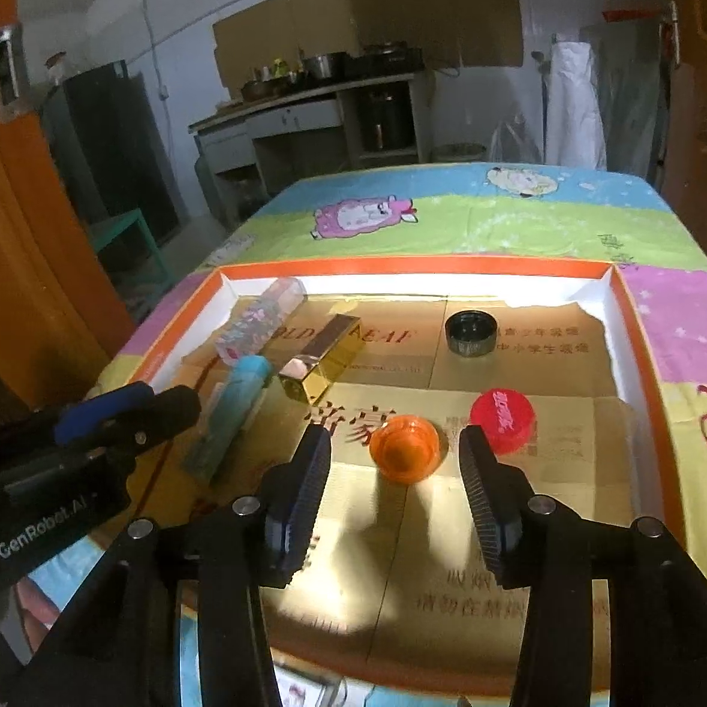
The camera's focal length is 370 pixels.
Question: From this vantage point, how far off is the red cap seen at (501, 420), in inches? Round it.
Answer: Looks like 6 in.

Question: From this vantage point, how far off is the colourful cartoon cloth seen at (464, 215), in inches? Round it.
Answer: Looks like 14 in.

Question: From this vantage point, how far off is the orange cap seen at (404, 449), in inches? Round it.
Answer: Looks like 6 in.

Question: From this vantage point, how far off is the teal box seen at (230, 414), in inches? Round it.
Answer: Looks like 7 in.

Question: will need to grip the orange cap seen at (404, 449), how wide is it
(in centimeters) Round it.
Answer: About 3 cm, judging by the image.

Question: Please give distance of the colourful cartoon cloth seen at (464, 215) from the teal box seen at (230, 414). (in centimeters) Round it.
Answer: They're about 28 cm apart.

